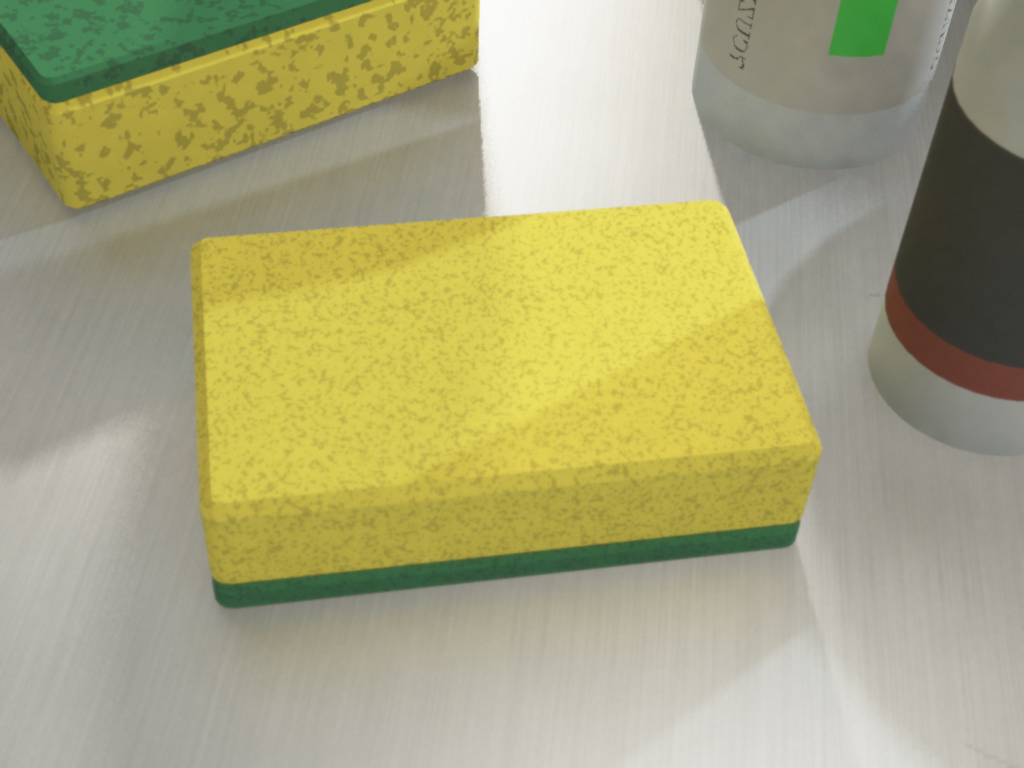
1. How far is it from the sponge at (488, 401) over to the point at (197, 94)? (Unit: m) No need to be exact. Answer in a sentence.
As the crow flies, the sponge at (488, 401) to the point at (197, 94) is 0.11 metres.
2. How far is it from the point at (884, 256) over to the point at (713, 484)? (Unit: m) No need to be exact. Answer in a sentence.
As the crow flies, the point at (884, 256) to the point at (713, 484) is 0.09 metres.
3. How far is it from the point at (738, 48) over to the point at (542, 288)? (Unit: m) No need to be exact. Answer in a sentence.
As the crow flies, the point at (738, 48) to the point at (542, 288) is 0.09 metres.
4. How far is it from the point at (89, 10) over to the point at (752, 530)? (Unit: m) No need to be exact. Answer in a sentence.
As the crow flies, the point at (89, 10) to the point at (752, 530) is 0.17 metres.
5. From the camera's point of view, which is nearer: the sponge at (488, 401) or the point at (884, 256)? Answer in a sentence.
The nearer to the camera, of the sponge at (488, 401) and the point at (884, 256), is the sponge at (488, 401).
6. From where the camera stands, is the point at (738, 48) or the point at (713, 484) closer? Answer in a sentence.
Between the point at (738, 48) and the point at (713, 484), the one that comes first in depth is the point at (713, 484).
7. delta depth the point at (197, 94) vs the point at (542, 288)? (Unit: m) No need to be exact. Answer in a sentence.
Taking the point at (542, 288) as the reference, the point at (197, 94) is farther away by 0.04 metres.
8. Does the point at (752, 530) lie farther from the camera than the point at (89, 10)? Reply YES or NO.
NO
